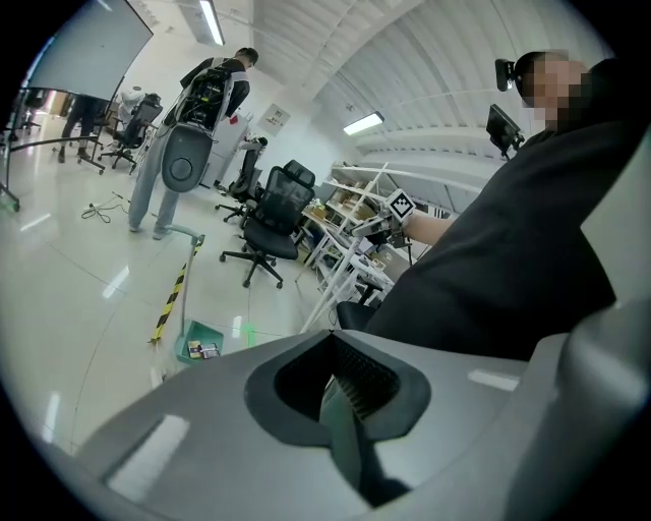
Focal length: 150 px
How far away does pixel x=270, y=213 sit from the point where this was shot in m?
1.47m.
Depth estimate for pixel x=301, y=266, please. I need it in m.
2.36m.
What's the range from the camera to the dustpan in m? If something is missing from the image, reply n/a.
0.62m.
